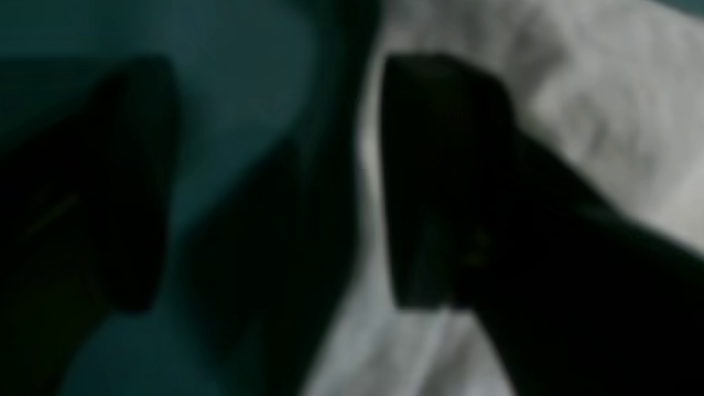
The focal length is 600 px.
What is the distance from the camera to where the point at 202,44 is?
12.3 centimetres

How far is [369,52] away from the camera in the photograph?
14.5 centimetres

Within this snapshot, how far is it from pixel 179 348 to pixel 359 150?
0.202 ft

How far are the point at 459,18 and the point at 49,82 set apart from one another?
100mm

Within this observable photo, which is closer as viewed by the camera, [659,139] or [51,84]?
[51,84]

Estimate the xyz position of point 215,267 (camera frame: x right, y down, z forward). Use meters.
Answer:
(-0.031, 0.015, 0.132)

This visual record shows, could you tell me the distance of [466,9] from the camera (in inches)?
6.07

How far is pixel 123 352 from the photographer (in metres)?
0.12

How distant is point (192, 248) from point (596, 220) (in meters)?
0.09

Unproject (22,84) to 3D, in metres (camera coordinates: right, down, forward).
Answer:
(-0.062, -0.021, 0.106)

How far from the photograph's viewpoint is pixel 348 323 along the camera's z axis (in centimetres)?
15.0

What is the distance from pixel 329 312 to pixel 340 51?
6.3cm

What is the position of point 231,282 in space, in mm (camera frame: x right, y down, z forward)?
(-27, 19, 135)

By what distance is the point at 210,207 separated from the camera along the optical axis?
0.13 meters

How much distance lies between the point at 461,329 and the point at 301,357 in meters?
0.04

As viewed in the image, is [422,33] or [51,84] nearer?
[51,84]

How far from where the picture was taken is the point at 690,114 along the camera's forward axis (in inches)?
8.03

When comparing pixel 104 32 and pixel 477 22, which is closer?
pixel 104 32

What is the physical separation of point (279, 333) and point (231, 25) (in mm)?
71

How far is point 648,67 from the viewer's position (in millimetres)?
193

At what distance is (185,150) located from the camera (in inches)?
4.91
